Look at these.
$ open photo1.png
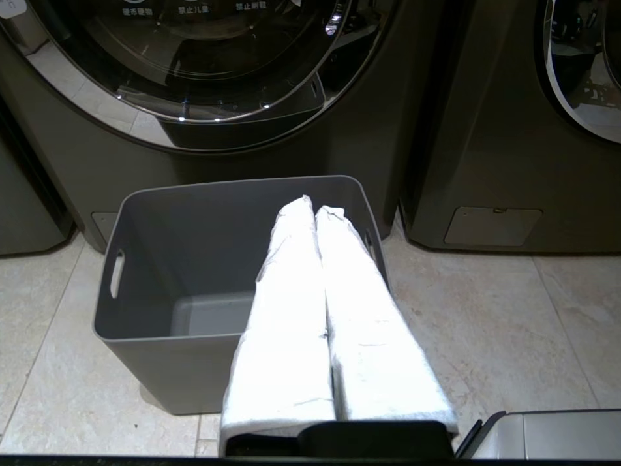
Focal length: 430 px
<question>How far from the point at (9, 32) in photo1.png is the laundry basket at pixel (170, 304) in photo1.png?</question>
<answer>That's roughly 495 mm.</answer>
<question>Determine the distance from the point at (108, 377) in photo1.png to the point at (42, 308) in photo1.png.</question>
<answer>About 240 mm, straight-line.</answer>
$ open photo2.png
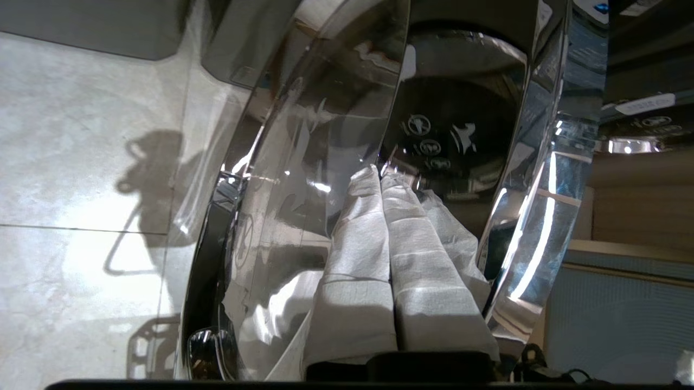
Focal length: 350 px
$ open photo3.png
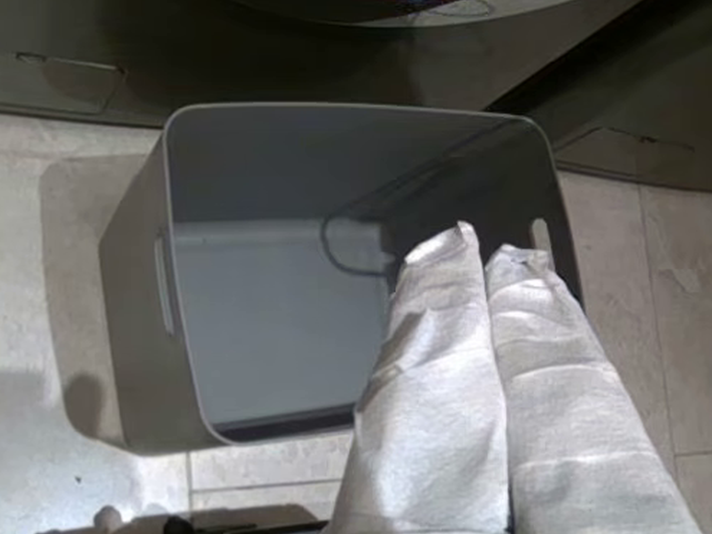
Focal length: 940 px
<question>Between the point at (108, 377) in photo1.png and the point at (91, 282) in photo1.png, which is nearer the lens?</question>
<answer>Closer: the point at (108, 377) in photo1.png</answer>
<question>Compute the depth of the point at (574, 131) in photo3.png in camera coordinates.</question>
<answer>Roughly 1151 mm from the viewpoint.</answer>
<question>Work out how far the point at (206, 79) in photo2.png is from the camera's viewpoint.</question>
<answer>It's about 866 mm away.</answer>
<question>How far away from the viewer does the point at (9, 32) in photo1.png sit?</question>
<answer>It's 535 mm away.</answer>
